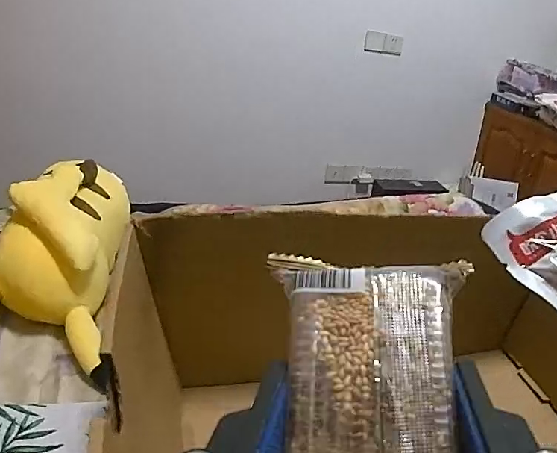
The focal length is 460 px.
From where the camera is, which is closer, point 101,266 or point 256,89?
point 101,266

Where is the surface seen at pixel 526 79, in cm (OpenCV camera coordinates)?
(107.8, -68.9, 176.7)

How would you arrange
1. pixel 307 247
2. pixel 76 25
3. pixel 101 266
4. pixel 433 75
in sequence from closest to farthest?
1. pixel 307 247
2. pixel 101 266
3. pixel 76 25
4. pixel 433 75

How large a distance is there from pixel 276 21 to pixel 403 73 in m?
0.618

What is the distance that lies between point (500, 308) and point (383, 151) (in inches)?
71.69

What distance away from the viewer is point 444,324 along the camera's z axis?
111mm

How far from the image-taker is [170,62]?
5.619 ft

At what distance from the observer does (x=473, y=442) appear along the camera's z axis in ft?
0.262

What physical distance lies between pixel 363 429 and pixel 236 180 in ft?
6.346

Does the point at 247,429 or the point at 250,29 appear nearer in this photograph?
the point at 247,429

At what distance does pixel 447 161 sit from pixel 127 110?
1.512 meters

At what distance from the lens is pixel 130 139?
1820mm

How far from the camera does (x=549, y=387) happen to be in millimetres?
295

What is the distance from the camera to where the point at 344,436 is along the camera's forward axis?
97 mm

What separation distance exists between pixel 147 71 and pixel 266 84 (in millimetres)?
495

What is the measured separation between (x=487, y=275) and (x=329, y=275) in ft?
0.749

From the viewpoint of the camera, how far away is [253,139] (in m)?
1.930

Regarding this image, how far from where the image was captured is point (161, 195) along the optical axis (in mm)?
1959

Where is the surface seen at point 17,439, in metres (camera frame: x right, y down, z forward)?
(-0.176, 0.128, 0.237)

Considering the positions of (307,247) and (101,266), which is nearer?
(307,247)

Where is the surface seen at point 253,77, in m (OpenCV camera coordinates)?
(-0.117, -0.606, 1.807)

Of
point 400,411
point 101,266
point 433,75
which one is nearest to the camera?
point 400,411

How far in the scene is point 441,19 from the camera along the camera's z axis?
5.929 ft
